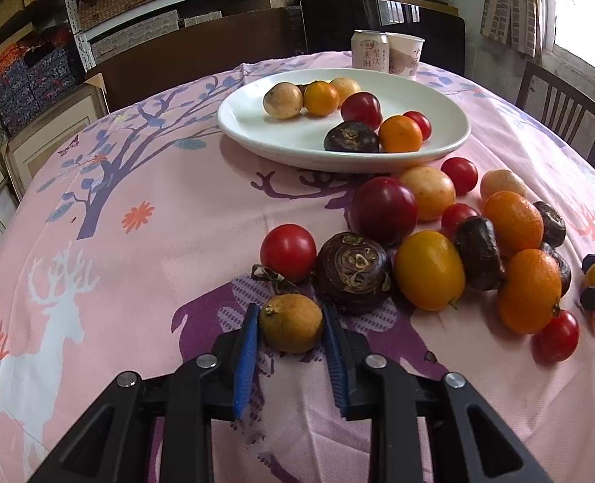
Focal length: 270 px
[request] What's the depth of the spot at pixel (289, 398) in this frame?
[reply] 4.2 inches from the camera.
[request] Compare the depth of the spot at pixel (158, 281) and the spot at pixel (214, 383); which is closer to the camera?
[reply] The spot at pixel (214, 383) is nearer.
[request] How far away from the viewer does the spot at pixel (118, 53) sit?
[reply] It's about 27.4 inches away.
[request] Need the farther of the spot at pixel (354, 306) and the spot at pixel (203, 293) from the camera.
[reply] That's the spot at pixel (203, 293).
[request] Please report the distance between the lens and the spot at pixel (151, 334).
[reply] Somewhere near 5.0 inches.
